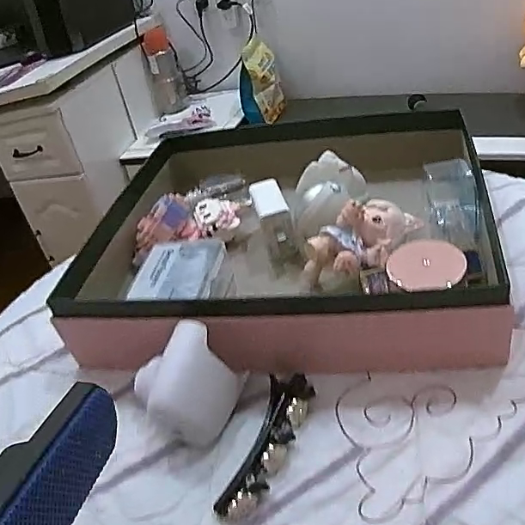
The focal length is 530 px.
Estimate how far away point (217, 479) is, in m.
0.253
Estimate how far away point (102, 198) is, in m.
1.285
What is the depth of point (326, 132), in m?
0.469
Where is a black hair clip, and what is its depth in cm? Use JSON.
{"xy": [289, 404], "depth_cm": 28.2}
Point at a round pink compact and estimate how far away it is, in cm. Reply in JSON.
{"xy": [422, 265], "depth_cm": 28.5}
